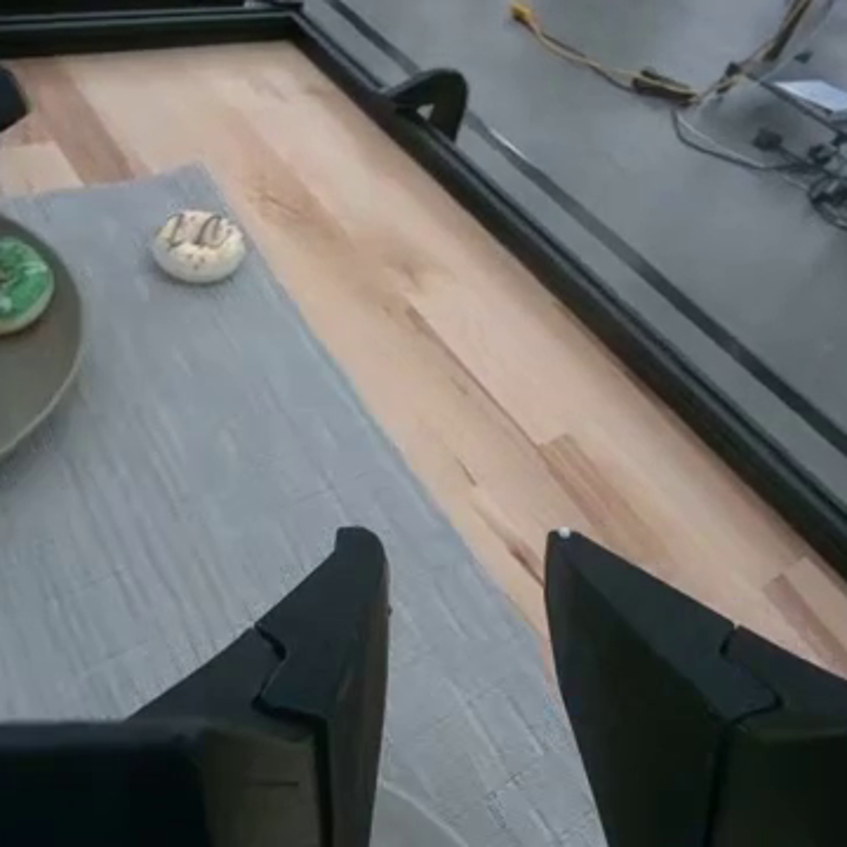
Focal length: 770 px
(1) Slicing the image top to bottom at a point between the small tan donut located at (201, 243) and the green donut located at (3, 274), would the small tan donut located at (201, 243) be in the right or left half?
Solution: right
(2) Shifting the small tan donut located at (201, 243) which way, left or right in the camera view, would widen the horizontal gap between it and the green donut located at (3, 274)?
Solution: right
